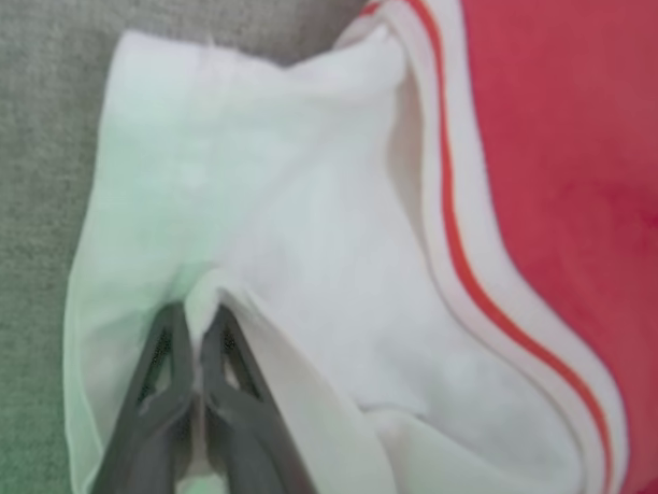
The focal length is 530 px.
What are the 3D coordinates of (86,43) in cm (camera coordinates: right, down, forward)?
(-3.9, -3.4, 8.0)

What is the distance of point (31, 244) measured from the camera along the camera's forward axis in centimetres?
8.1

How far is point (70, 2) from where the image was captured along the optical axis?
0.079 metres

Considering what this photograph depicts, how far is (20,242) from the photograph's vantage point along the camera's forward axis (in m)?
0.080

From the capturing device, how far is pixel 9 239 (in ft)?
0.260

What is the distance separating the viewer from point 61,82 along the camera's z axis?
0.080 metres

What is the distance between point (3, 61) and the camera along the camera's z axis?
75mm

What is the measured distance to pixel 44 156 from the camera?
80 mm

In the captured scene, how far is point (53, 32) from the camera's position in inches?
3.07

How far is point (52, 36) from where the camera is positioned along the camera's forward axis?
78 millimetres
